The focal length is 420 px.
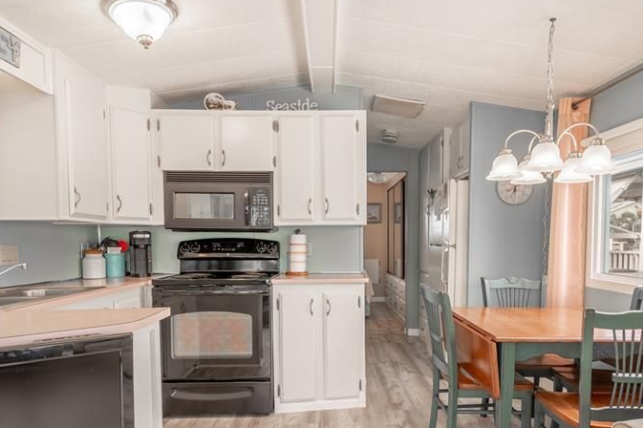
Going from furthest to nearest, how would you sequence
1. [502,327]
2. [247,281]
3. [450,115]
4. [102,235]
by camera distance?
[450,115] → [102,235] → [247,281] → [502,327]

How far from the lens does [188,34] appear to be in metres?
2.70

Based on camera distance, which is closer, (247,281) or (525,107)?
(247,281)

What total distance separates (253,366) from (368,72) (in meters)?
2.48

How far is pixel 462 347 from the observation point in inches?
96.7

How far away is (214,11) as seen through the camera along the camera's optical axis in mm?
2473

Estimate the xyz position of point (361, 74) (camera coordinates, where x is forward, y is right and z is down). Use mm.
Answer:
(3659, 324, -1133)

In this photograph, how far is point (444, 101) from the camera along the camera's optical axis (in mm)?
4010

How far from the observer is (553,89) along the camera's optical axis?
3.45 meters

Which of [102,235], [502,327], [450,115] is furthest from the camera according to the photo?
[450,115]

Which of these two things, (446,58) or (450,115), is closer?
(446,58)

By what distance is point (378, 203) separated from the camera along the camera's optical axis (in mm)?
8746

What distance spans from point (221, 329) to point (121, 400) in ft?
5.95

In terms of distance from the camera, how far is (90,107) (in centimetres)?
300

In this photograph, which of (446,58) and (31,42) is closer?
(31,42)

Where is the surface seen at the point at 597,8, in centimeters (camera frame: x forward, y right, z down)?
(234, 142, -104)

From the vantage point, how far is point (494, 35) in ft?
8.98

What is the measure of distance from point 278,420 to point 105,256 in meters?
1.84

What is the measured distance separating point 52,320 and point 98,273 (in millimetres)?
2034

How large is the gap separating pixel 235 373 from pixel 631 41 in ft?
10.7

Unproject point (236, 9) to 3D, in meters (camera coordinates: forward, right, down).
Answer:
(2.48, -0.48, -1.13)

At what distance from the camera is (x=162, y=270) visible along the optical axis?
143 inches

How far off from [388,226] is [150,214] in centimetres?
585
